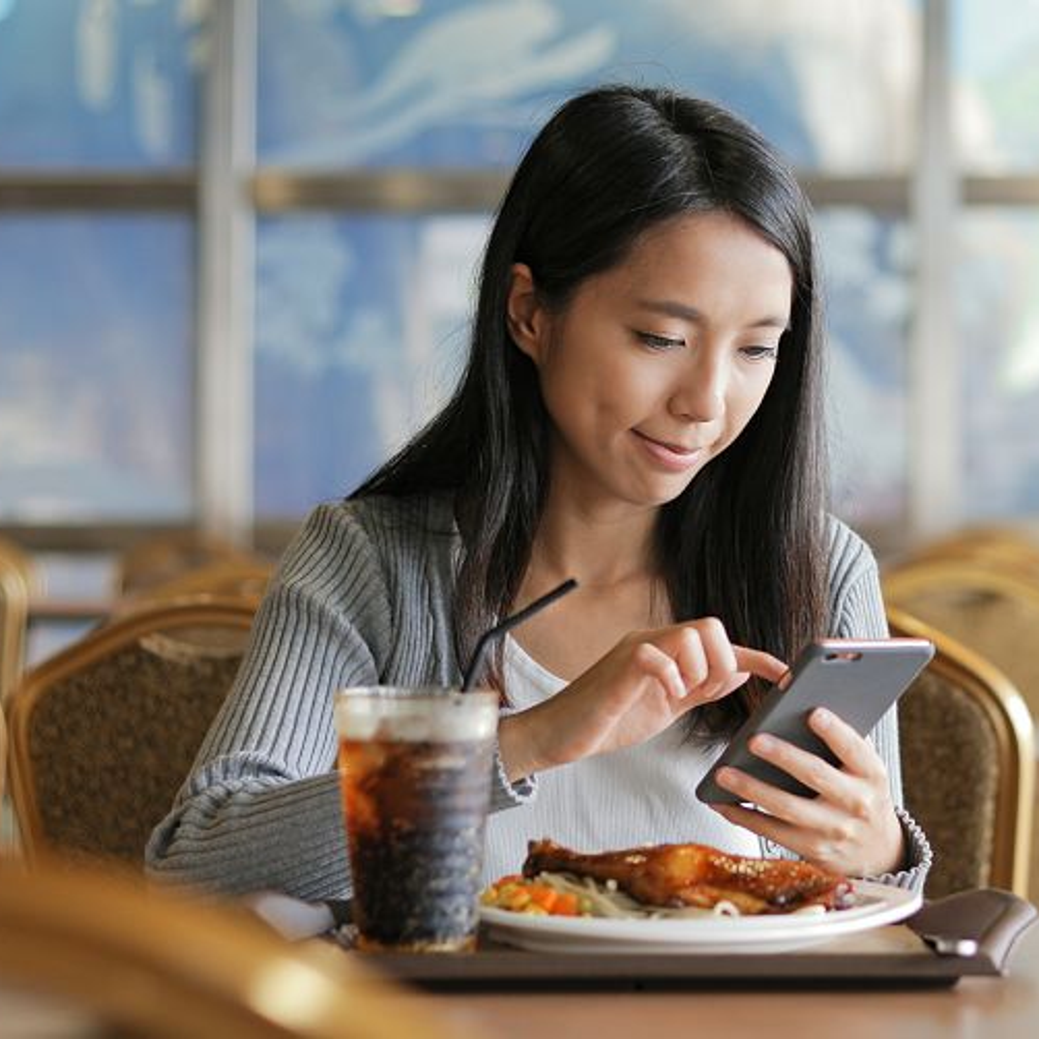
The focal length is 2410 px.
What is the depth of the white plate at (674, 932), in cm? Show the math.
Endpoints: (487, 938), (917, 910)
True span ~ 21.4 cm
Span in the image = sqrt((917 - 487)**2 + (938 - 910)**2) = 431 px
Distance from the camera = focal length * true span / span in the image = 2410 * 21.4 / 431 = 119.7 cm
